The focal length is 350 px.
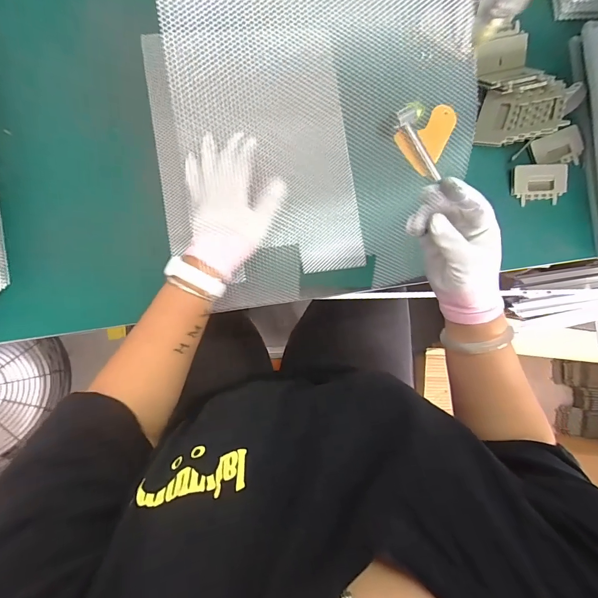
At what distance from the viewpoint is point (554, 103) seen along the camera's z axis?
1.620 ft

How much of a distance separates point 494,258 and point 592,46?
41.3 centimetres

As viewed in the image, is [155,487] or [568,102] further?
[568,102]

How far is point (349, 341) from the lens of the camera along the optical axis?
640 millimetres

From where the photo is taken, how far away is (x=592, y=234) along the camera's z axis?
1.727ft

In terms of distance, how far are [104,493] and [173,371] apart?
0.129 meters

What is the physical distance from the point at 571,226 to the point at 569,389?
0.781m

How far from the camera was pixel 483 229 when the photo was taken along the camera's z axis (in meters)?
0.333

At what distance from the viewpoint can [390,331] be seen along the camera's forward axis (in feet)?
2.141

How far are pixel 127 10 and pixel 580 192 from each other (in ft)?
2.267

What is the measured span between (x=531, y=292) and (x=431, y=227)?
1.553ft

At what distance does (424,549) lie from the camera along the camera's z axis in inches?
8.28

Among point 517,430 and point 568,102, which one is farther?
point 568,102

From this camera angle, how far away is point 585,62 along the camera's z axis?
20.13 inches

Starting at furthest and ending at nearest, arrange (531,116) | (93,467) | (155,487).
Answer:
(531,116)
(93,467)
(155,487)

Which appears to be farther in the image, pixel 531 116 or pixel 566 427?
pixel 566 427

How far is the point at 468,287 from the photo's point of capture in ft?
1.126

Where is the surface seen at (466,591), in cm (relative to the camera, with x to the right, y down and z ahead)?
(9.3, 16.2, 19.4)

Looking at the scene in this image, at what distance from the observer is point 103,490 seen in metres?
0.261

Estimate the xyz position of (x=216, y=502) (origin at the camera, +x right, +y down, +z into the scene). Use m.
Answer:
(-0.053, 0.131, 0.226)

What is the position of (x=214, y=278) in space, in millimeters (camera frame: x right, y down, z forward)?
(-93, -23, 388)

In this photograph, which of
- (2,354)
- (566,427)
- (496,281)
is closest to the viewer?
(496,281)

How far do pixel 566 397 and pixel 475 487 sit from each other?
1137mm
